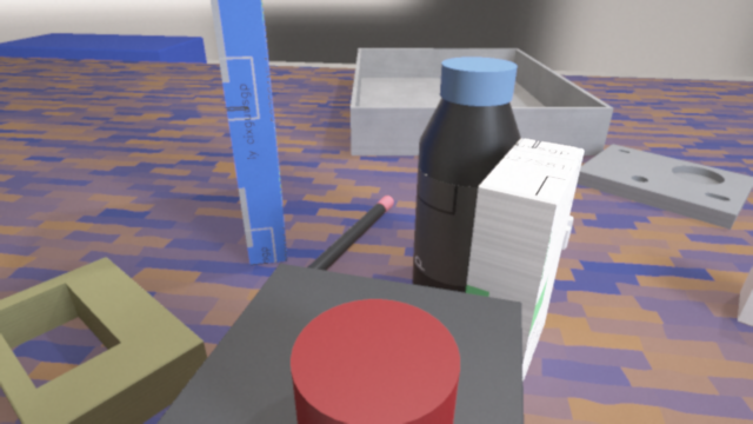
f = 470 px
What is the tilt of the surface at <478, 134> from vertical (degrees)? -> About 24°
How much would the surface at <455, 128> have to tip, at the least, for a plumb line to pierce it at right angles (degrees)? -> About 66°
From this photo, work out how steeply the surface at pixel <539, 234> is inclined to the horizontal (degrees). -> About 90°
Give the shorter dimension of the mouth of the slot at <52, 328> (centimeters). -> About 2.8cm
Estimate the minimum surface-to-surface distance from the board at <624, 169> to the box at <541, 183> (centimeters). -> About 16.2cm
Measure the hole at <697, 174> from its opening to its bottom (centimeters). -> About 0.6cm
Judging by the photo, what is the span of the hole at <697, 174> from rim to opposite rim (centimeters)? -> About 3.3cm
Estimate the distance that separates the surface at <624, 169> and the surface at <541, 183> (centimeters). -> About 24.1cm
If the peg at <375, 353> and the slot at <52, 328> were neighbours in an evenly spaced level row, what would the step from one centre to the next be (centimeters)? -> About 14.8cm
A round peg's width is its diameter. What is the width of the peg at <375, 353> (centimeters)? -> About 3.0cm
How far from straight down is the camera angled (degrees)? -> About 61°
